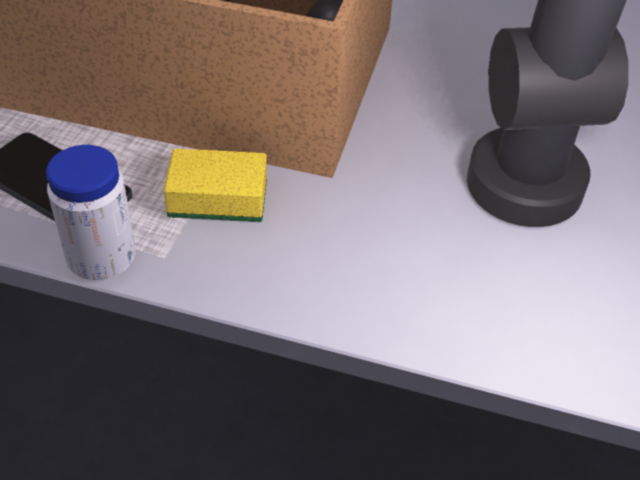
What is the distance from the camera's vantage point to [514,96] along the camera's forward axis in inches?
29.32

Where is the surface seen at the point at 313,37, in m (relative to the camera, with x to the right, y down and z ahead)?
(-0.005, -0.170, 0.761)

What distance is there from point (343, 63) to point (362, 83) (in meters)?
0.141

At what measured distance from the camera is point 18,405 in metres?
1.637

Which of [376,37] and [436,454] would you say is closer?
[376,37]

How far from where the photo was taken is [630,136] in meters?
0.931

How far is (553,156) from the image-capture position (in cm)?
80.1

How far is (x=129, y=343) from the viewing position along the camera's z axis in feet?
5.698

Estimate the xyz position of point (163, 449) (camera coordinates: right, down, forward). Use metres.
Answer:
(-0.275, 0.368, 1.588)

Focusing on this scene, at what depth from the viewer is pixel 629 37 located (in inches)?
41.32

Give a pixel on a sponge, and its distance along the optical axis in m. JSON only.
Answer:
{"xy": [216, 185], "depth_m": 0.809}

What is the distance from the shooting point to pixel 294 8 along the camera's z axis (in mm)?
1047

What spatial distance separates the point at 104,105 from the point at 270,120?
0.172 metres

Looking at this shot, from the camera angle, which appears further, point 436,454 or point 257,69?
point 436,454

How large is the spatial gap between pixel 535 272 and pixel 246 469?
908mm

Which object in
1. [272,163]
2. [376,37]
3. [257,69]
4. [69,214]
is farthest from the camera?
[376,37]

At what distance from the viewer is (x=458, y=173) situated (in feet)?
2.903

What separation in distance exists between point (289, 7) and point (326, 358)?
47.6 cm
